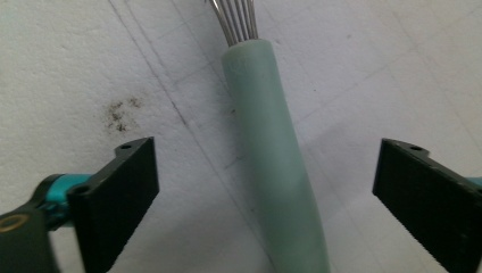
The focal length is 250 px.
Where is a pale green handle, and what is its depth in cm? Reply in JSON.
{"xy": [288, 214], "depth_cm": 9.7}
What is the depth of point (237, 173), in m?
0.118
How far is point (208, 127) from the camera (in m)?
0.118
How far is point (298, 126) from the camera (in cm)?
12.2
